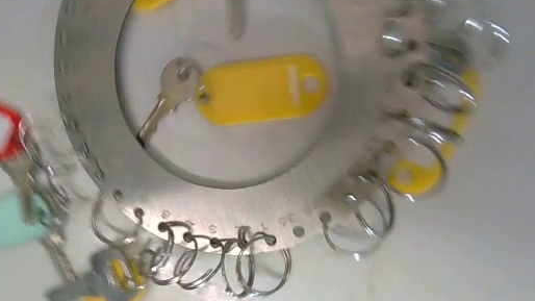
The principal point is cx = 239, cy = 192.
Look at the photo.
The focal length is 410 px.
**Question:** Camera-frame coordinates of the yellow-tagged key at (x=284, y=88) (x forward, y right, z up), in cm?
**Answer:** (14.9, 1.6, 3.8)

